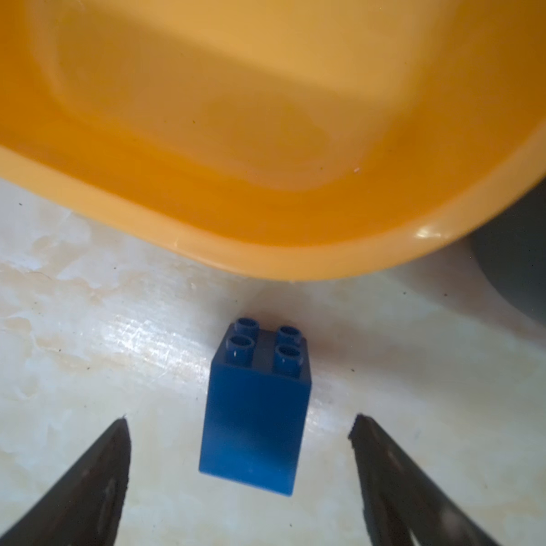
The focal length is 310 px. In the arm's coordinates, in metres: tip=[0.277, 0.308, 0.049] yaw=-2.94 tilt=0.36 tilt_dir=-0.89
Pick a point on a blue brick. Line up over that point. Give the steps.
Blue brick: at (254, 415)
Going straight down, the gripper lands at: (239, 429)
Offset right in the image ≈ 0.005 m
Offset up in the image ≈ 0.005 m
Image right, in the arm's axes = (cos(yaw), sin(yaw)) = (cos(-2.94), sin(-2.94)) = (-0.980, -0.200)
Image up, in the arm's axes = (-sin(yaw), cos(yaw)) = (0.200, -0.980)
Move = offset right * image right + offset up * image up = 0.005 * (-0.980, -0.200) + 0.005 * (0.200, -0.980) = (-0.004, -0.006) m
New position = tip + move = (0.277, 0.308) + (-0.004, -0.006) = (0.273, 0.302) m
Distance to move = sqrt((-0.004)^2 + (-0.006)^2) = 0.007 m
Lined up before the move (within 0.02 m)? 0.007 < 0.02, so yes
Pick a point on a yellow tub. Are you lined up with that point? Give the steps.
Yellow tub: at (272, 255)
Going straight down, the gripper lands at: (239, 429)
Offset right in the image ≈ 0.013 m
Offset up in the image ≈ 0.058 m
Image right, in the arm's axes = (cos(yaw), sin(yaw)) = (cos(-2.94), sin(-2.94)) = (-0.980, -0.200)
Image up, in the arm's axes = (-sin(yaw), cos(yaw)) = (0.200, -0.980)
Move = offset right * image right + offset up * image up = 0.013 * (-0.980, -0.200) + 0.058 * (0.200, -0.980) = (-0.001, -0.059) m
New position = tip + move = (0.277, 0.308) + (-0.001, -0.059) = (0.276, 0.249) m
Distance to move = sqrt((-0.001)^2 + (-0.059)^2) = 0.059 m
Lined up (within 0.02 m)? 0.059 >= 0.02, so no
